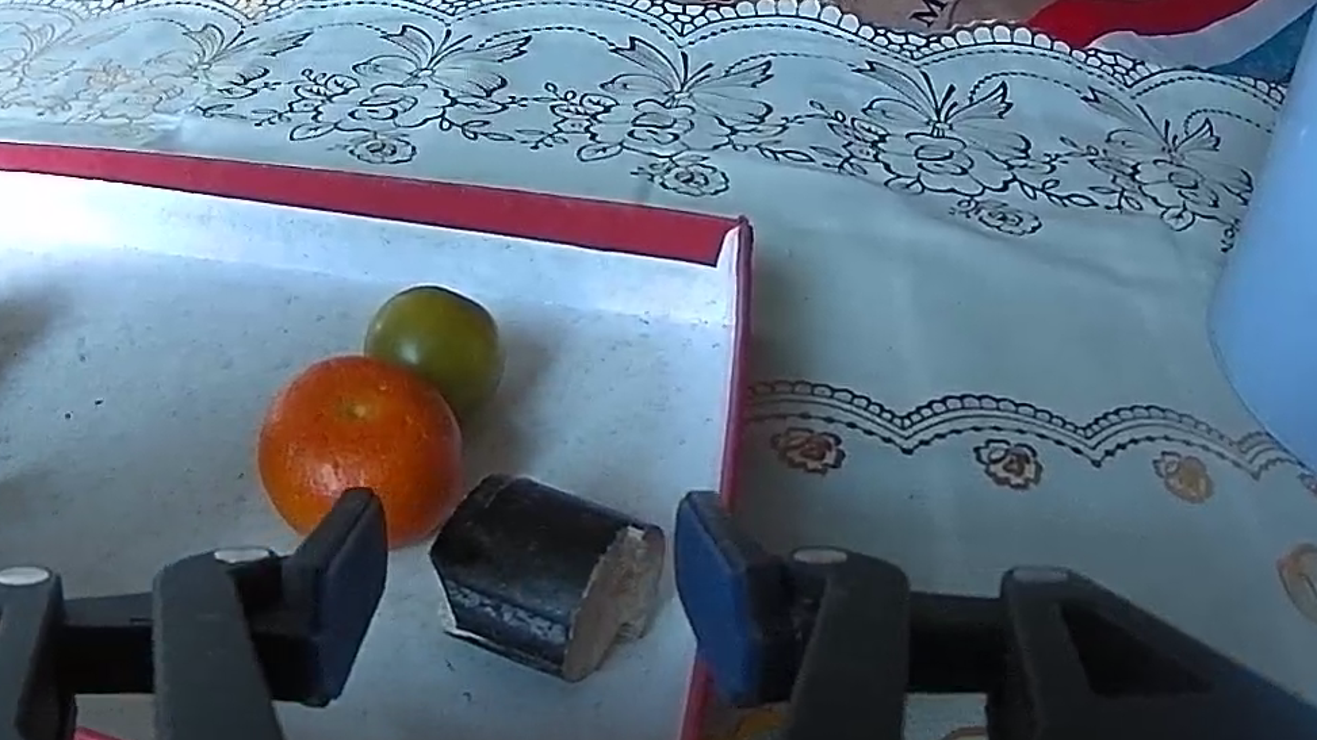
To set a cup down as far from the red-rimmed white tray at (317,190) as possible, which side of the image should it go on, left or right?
Right.

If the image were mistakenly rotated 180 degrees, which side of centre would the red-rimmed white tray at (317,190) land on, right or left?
Right.

